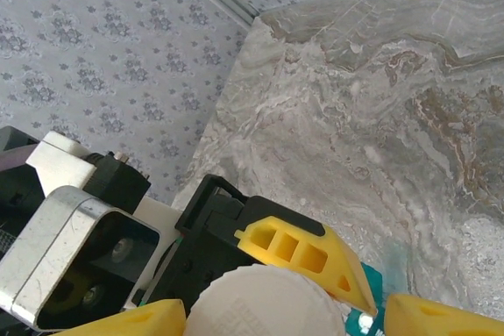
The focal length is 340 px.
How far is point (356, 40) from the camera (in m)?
0.501
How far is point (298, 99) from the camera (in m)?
0.549
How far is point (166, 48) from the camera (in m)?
0.712
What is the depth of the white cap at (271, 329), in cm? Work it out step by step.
True size ≈ 4.1 cm
Endpoints: (186, 329), (344, 329)
Size in pixels = 344 - 186 = 158 px
Depth = focal length · true size / size in pixels = 340 · 4.1 / 158 = 8.8 cm
